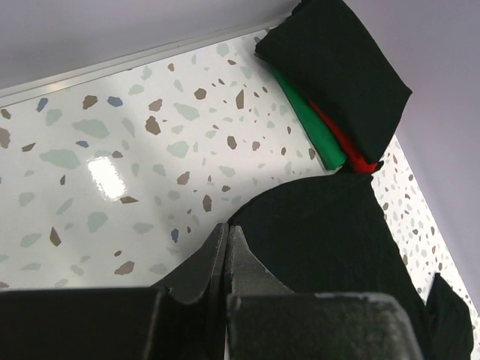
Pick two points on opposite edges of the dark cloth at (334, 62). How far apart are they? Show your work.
True size ≈ 24.0 cm
Edges: (289, 17), (397, 123)
Size in pixels = √((397 − 289)² + (123 − 17)²) = 151 px
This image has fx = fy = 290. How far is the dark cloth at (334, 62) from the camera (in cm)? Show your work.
Depth = focal length × true size ÷ size in pixels = 290 × 24.0 ÷ 151 = 46.1 cm
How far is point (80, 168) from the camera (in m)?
0.298
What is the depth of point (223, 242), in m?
0.115
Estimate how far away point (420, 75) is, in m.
0.563
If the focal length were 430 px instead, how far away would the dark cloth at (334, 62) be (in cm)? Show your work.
Depth = focal length × true size ÷ size in pixels = 430 × 24.0 ÷ 151 = 68.3 cm
